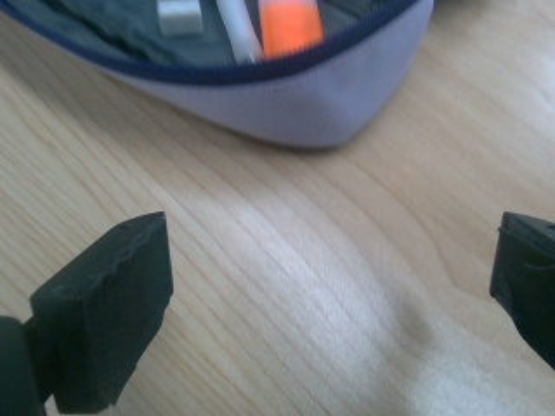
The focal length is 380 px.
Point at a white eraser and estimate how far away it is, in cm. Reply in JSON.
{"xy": [174, 25], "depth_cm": 15.8}
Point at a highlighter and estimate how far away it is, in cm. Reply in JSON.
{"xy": [299, 30], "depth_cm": 14.2}
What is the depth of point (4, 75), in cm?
15.5
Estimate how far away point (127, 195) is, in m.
0.134
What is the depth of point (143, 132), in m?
0.147
